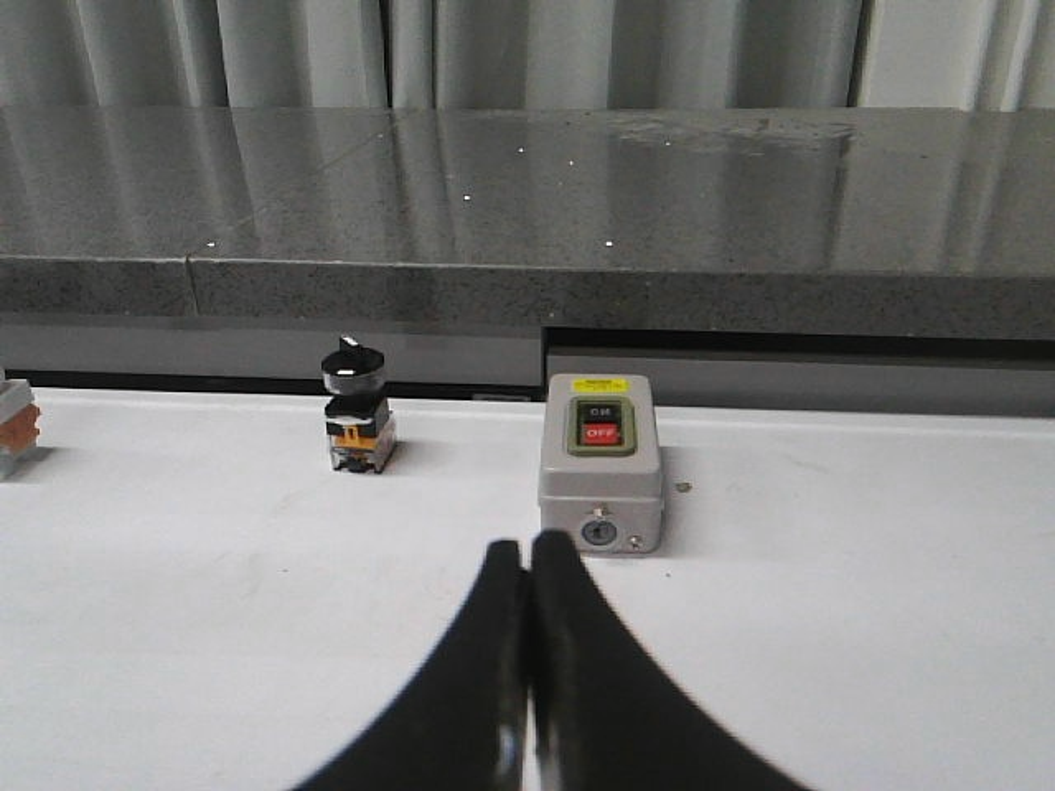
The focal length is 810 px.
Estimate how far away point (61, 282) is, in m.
0.522
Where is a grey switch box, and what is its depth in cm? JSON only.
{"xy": [599, 470], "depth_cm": 37.4}
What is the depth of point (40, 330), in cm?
55.1
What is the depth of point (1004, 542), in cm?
40.0
